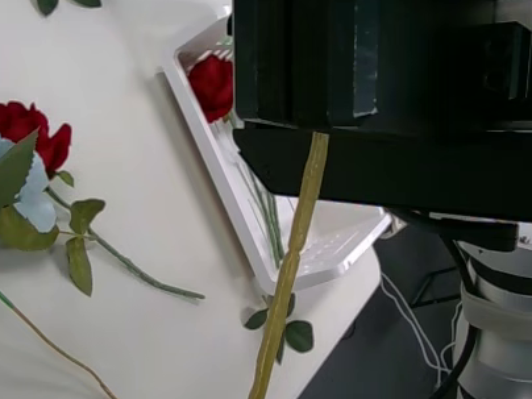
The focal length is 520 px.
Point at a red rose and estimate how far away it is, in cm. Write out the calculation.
Location: (211, 83)
Edge pixels: (204, 59), (229, 111)
Size in pixels = sqrt((229 - 204)**2 + (111 - 59)**2) = 58 px
Physical size ~ 7.6 cm
Distance = focal length * physical size / size in pixels = 520 * 7.6 / 58 = 68.1 cm
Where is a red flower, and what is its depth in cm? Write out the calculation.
Location: (11, 121)
Edge pixels: (2, 103), (66, 156)
Size in pixels = sqrt((66 - 2)**2 + (156 - 103)**2) = 83 px
Physical size ~ 6.9 cm
Distance = focal length * physical size / size in pixels = 520 * 6.9 / 83 = 43.2 cm
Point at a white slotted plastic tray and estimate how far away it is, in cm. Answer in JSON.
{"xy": [336, 237], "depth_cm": 80.9}
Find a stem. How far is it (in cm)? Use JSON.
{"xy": [128, 264], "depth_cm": 54.4}
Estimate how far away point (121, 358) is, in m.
0.50
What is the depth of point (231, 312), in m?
0.65
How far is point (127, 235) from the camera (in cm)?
55.8
